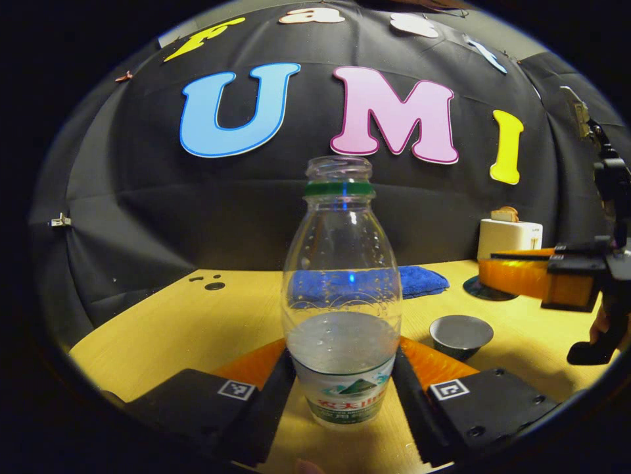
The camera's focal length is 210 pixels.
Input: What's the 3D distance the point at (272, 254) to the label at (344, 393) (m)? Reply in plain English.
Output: The estimated distance from the label at (344, 393) to the point at (272, 254) is 0.481m.
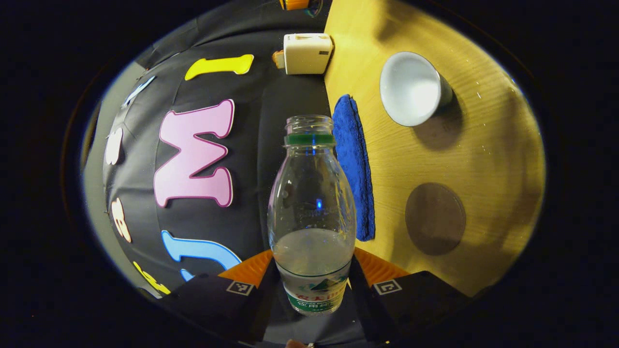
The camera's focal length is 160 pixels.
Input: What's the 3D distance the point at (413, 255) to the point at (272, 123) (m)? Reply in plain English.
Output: The estimated distance from the point at (272, 123) to the point at (413, 255) is 0.480m.
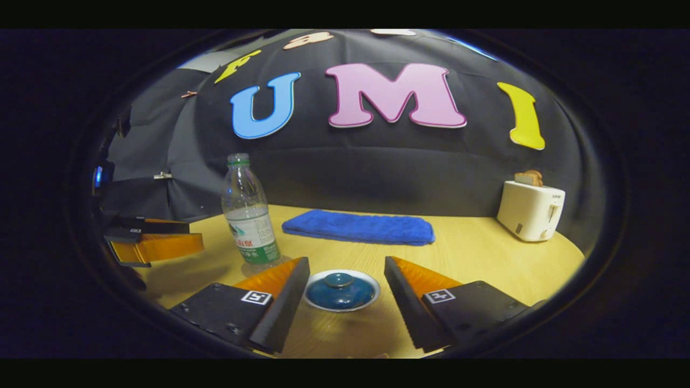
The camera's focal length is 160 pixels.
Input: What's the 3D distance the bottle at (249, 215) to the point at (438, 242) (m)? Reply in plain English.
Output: The estimated distance from the point at (438, 242) to the bottle at (249, 215) is 0.350m.
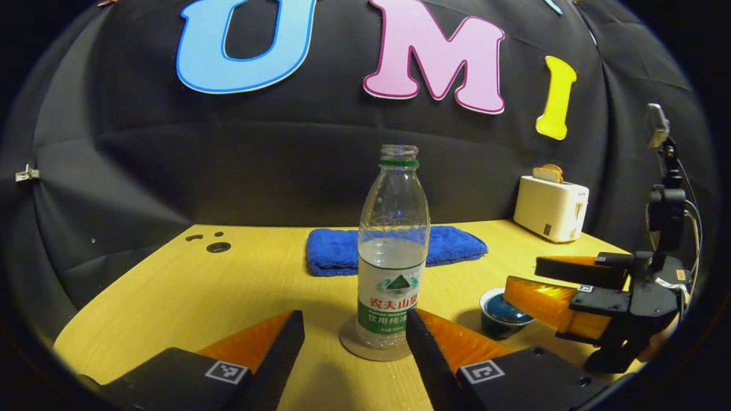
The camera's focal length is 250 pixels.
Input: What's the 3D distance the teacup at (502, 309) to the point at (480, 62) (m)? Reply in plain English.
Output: The estimated distance from the point at (480, 62) to the teacup at (502, 309) is 0.561m.
